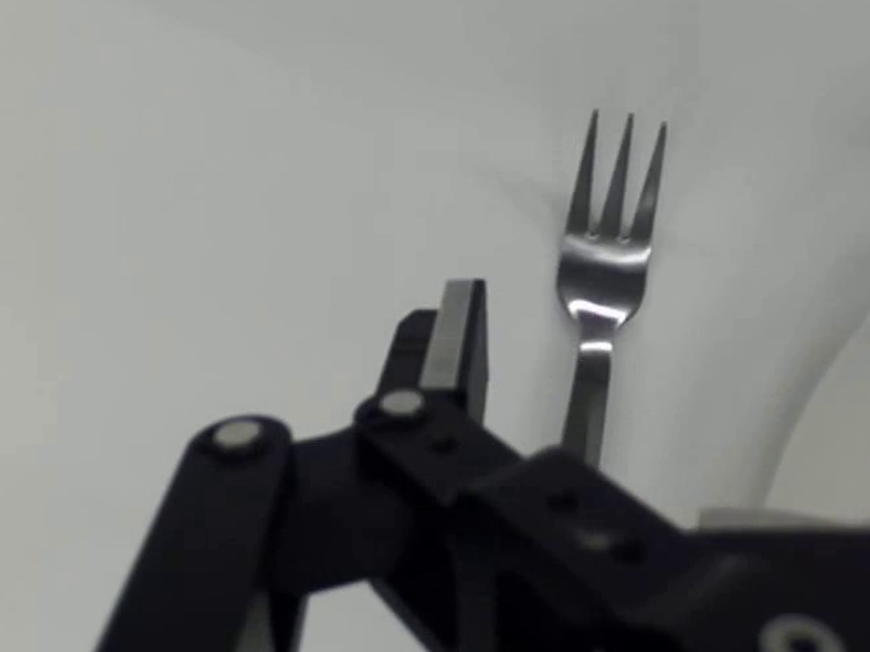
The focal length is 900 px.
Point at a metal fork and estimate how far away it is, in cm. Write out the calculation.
Pixel: (606, 253)
Edges: (558, 279), (643, 295)
Size in the image = √((643 − 558)² + (295 − 279)²) = 86 px
Actual size ≈ 2.4 cm
Depth = focal length × actual size ÷ size in the image = 900 × 2.4 ÷ 86 = 25.1 cm
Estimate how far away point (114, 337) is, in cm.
25.3
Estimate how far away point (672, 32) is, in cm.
25.8
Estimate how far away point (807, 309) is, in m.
0.257
